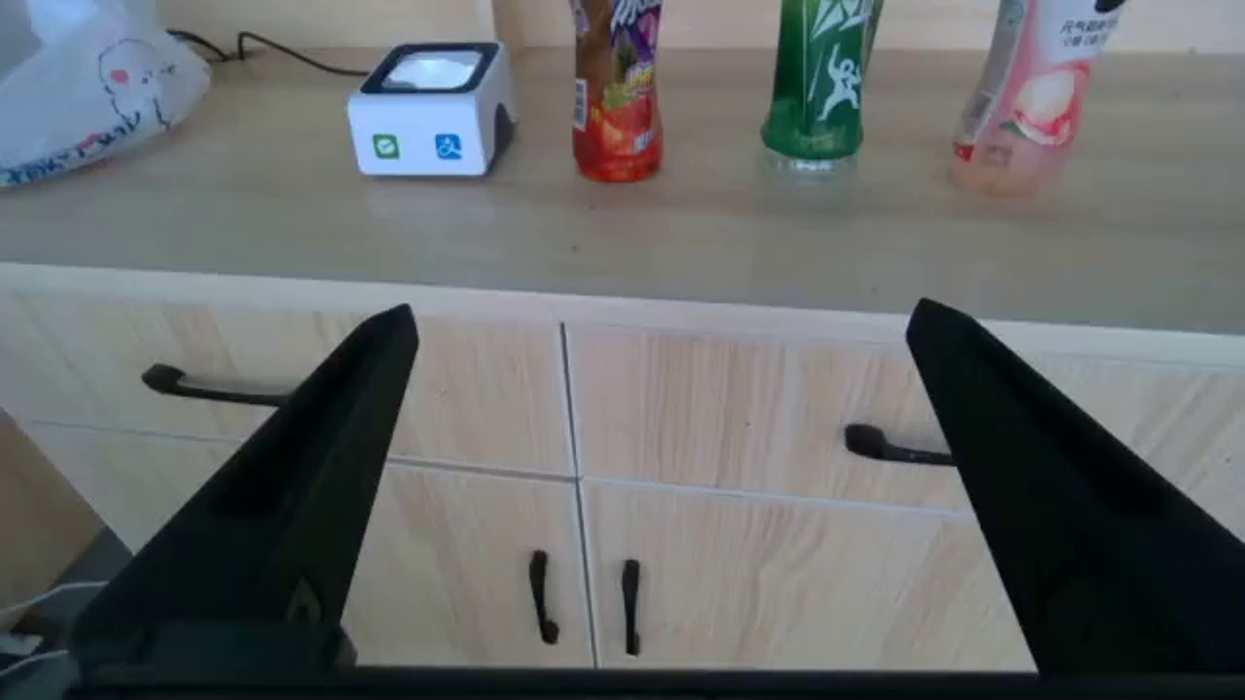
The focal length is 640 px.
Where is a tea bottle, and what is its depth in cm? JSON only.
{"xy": [617, 94], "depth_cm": 41.9}
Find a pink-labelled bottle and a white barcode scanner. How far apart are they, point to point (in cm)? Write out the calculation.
Pink-labelled bottle: at (1028, 102), depth ≈ 39.4 cm
White barcode scanner: at (432, 109), depth ≈ 44.8 cm
Gap across the image ≈ 38.8 cm
Depth gap = 44.8 − 39.4 = 5.4 cm
Straight-line distance = √(gap across the image² + depth gap²) = √(38.8² + 5.4²) = 39.2 cm
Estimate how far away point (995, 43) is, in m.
0.391
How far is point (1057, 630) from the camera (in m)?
0.081
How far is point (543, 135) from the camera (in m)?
0.543
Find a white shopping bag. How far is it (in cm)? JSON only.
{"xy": [78, 107], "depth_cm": 50.2}
